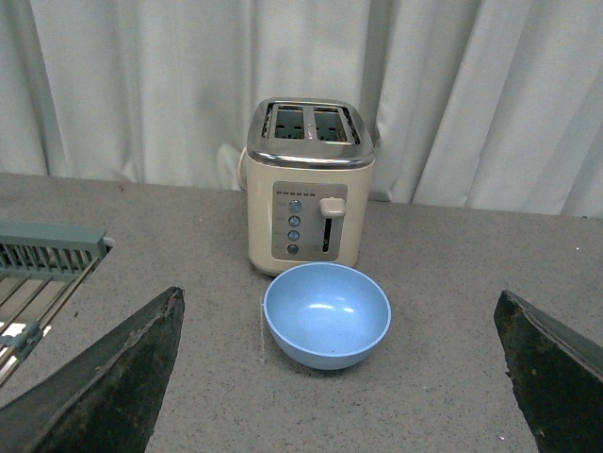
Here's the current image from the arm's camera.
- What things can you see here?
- I can see a toaster, a bowl, a slatted rack, pale curtains and two dark gripper fingers.
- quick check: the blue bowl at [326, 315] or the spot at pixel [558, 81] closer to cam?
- Between the blue bowl at [326, 315] and the spot at pixel [558, 81], the one more in the foreground is the blue bowl at [326, 315].
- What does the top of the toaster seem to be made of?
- It looks like shiny metal.
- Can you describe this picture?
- A robot gripper's dark fingers reach in over a grey-brown surface where an empty light blue bowl sits in front of a cream and silver toaster, with a green slatted rack at the left and pale curtains behind.
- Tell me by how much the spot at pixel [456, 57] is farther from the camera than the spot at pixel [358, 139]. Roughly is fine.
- The offset in depth of the spot at pixel [456, 57] relative to the spot at pixel [358, 139] is 4 in.
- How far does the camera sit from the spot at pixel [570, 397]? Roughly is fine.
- Along the camera's viewing axis, the spot at pixel [570, 397] is 3 in out.
